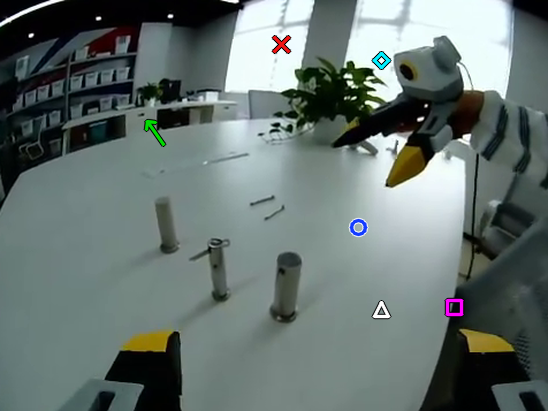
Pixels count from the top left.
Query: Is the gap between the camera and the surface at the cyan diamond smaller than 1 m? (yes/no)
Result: no
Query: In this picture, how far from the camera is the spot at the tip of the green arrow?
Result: 2.444 m
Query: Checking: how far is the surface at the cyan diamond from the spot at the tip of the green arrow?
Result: 2.644 m
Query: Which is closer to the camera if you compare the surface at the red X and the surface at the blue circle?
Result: the surface at the blue circle
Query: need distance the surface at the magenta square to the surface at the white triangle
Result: 0.125 m
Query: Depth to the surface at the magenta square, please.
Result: 0.233 m
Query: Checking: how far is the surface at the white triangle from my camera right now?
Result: 0.217 m
